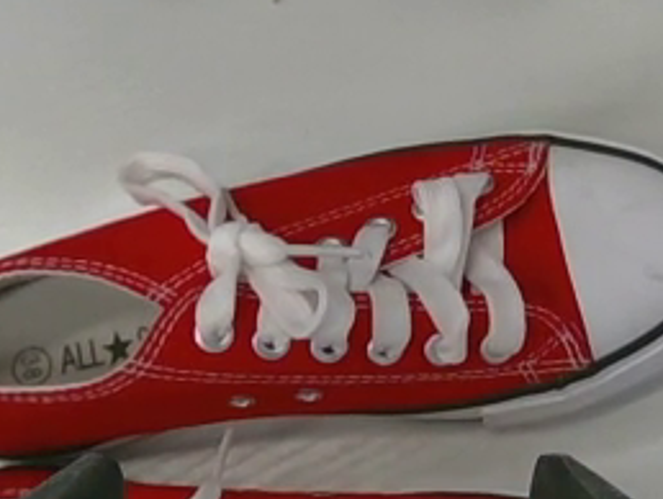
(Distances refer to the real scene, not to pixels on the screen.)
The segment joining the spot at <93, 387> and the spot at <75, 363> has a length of 58 mm.
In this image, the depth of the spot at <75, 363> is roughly 320 mm.
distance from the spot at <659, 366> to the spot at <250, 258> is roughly 124 mm
